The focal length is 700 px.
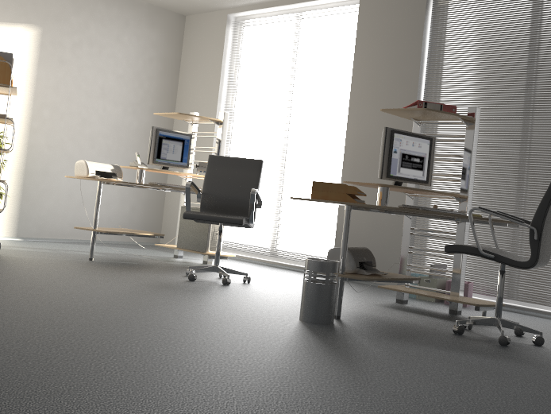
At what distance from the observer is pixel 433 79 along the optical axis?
6.60 meters

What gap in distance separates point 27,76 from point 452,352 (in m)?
5.69

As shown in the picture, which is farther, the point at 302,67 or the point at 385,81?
the point at 302,67

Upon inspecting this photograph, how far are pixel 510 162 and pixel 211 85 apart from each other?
397cm

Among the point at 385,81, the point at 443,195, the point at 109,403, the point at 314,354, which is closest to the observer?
the point at 109,403

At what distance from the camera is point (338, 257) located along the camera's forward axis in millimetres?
4540

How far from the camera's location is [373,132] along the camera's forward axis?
6933mm

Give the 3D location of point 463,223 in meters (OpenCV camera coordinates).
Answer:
(1.41, 0.12, 5.28)

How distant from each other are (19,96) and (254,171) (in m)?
3.08

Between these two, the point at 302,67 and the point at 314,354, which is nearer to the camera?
the point at 314,354

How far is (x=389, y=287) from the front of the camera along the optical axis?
541 cm

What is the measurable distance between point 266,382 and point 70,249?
492 centimetres

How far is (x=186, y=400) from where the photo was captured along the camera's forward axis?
2340mm

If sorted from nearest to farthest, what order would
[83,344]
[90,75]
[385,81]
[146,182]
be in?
1. [83,344]
2. [385,81]
3. [90,75]
4. [146,182]

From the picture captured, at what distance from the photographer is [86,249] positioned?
743 cm

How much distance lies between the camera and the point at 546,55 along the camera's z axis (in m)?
5.88

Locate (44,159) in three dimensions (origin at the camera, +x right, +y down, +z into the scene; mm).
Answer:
(-2554, -529, 7794)

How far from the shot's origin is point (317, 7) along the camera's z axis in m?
7.73

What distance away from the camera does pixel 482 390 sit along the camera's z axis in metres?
2.93

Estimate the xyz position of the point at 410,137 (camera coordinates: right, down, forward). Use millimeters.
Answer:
(988, -513, 5143)

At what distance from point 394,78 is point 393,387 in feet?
14.8

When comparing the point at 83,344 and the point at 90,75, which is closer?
the point at 83,344

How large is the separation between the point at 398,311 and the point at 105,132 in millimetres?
4614
